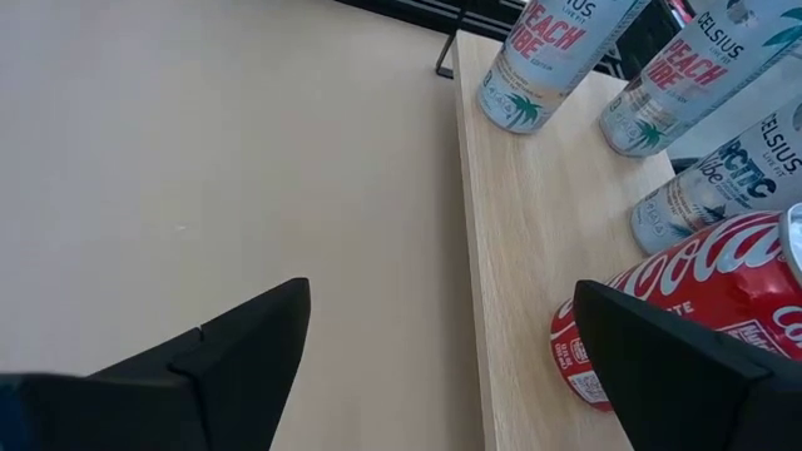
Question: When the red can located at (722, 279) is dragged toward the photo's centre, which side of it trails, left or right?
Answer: Right.

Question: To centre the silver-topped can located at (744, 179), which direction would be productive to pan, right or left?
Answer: Right.

